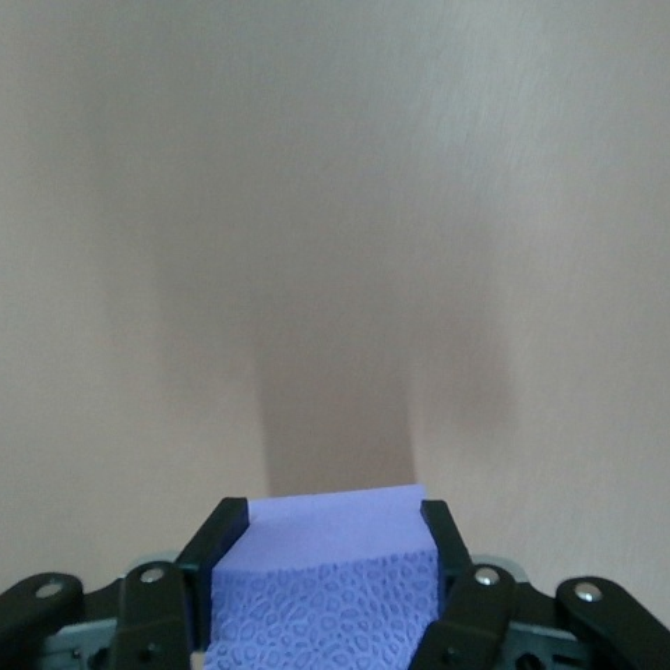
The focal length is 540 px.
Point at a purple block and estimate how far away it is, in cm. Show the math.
Pixel: (327, 585)
Endpoints: (212, 577), (436, 577)
Apparent span = 436 - 212 = 224 px
Real span: about 5.1 cm
Depth = focal length * real span / apparent span = 540 * 5.1 / 224 = 12.3 cm
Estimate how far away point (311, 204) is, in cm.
23.6
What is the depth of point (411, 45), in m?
0.233
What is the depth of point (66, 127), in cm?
25.8
